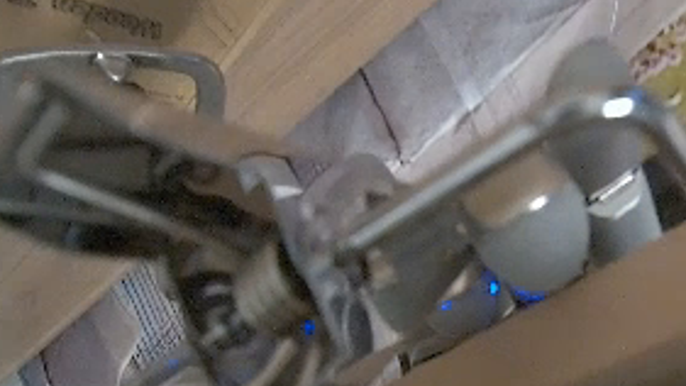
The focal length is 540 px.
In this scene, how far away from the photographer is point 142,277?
706 mm

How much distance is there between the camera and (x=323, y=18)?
1.462 feet

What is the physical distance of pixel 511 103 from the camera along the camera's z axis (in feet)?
1.386

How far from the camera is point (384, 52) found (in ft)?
1.688

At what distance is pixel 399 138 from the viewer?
0.492 m

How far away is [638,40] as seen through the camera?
1.160 feet

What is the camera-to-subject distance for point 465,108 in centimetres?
45.1

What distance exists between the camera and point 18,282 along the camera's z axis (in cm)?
61.1

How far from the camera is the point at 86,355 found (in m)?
0.760
